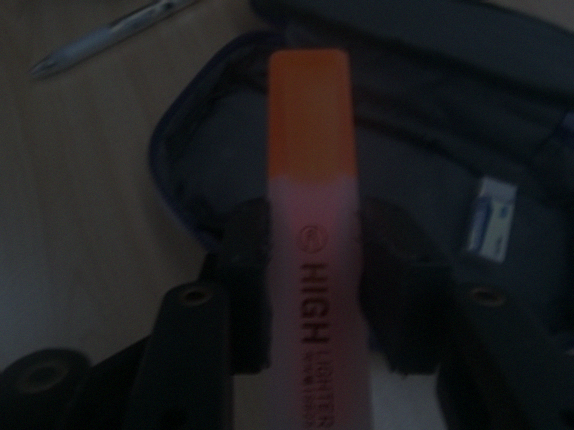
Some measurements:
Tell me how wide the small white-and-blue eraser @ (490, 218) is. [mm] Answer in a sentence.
To grasp the small white-and-blue eraser @ (490, 218), the gripper must open about 18 mm.
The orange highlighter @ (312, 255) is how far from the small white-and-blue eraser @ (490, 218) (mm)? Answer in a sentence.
distance from the small white-and-blue eraser @ (490, 218) to the orange highlighter @ (312, 255) is roughly 141 mm
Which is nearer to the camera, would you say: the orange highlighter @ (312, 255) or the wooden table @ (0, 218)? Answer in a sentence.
Of the orange highlighter @ (312, 255) and the wooden table @ (0, 218), the one in front from the camera's view is the orange highlighter.
